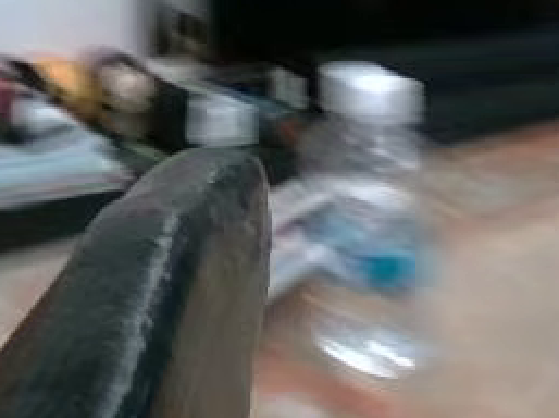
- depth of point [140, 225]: 3.0 in
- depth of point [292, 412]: 15.3 in
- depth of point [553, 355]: 16.4 in
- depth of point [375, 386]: 15.9 in
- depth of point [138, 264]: 2.7 in
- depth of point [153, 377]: 2.4 in
